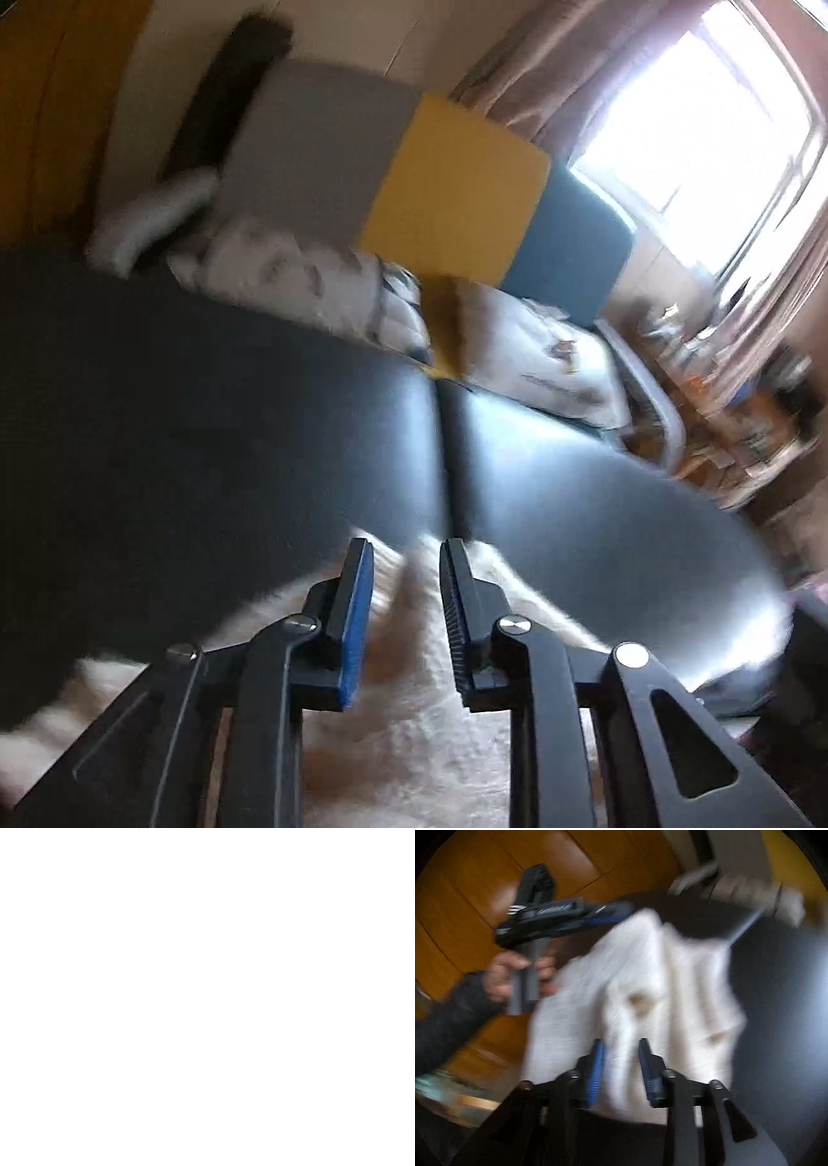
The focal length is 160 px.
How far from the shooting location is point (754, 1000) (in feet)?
0.562

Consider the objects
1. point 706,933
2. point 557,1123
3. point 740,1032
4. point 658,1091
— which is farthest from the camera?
point 706,933

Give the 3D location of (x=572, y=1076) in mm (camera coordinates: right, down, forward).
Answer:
(-27, 42, 82)

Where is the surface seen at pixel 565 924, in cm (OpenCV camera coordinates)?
(-7.2, -10.5, 18.6)

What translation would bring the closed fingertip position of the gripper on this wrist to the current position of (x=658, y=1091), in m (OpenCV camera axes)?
(0.020, 0.011, -0.055)

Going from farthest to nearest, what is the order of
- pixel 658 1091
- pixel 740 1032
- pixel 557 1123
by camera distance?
pixel 740 1032 → pixel 658 1091 → pixel 557 1123

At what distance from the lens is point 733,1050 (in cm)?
15.6

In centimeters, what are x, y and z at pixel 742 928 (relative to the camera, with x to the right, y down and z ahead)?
(28.4, -17.2, 25.1)

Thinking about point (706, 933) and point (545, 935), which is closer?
point (545, 935)

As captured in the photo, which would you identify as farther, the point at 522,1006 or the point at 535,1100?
the point at 522,1006

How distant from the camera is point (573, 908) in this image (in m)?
0.172

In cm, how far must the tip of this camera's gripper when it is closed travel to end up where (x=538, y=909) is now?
19.9

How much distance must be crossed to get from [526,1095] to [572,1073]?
3.1 centimetres

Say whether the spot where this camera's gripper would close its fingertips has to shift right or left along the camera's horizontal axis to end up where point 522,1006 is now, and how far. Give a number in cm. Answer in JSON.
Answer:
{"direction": "left", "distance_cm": 16.1}

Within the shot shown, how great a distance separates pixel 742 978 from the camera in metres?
0.198

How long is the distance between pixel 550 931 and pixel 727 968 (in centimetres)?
29.0

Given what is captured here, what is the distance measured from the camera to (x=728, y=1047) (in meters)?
0.159

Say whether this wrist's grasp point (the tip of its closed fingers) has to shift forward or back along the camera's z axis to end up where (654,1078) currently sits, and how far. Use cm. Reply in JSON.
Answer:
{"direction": "back", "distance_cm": 4.6}

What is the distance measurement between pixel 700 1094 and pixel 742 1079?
0.125 metres

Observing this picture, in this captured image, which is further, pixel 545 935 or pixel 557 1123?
pixel 545 935

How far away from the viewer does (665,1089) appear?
0.075 metres

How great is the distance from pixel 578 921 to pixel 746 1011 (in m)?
0.265

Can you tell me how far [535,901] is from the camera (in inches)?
6.97

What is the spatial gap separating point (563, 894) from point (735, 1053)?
44.70 inches

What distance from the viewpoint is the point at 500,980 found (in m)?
0.221

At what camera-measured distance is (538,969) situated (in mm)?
222

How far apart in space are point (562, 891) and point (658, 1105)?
44.63 inches
